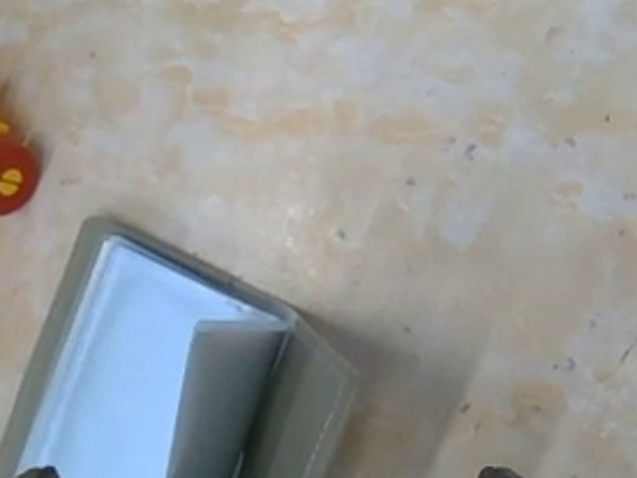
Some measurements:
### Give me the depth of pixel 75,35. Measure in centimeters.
It's 36 centimeters away.

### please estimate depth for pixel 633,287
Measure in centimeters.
That's 27 centimeters.

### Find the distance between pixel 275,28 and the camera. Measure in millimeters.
The camera is 325 millimeters from pixel 275,28.

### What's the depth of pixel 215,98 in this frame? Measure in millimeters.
About 331 millimeters from the camera.

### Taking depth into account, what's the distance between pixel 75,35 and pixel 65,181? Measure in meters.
Estimated: 0.05 meters.

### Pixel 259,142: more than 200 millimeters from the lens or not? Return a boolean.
True

